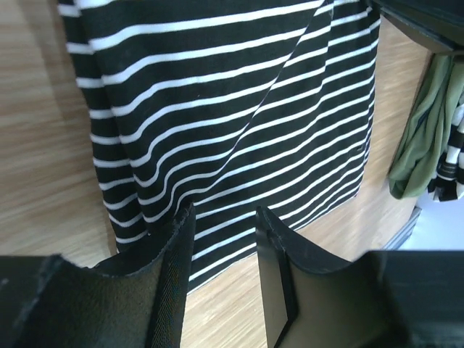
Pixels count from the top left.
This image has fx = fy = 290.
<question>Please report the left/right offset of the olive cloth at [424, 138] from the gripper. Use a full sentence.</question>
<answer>I need to move sideways to line up with the olive cloth at [424, 138], and the move is 23.5 centimeters to the right.</answer>
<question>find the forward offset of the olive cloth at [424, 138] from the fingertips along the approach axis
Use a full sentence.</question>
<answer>To be level with the olive cloth at [424, 138], the gripper must still advance 16.7 centimeters.</answer>
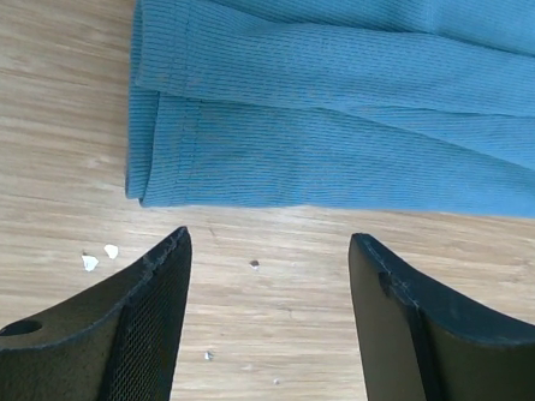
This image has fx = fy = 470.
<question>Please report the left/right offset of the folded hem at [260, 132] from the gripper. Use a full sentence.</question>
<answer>I need to move sideways to line up with the folded hem at [260, 132], and the move is 0.6 centimeters to the left.</answer>
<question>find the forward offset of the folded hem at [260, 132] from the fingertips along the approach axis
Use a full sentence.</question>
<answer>To be level with the folded hem at [260, 132], the gripper must still advance 5.9 centimeters.</answer>
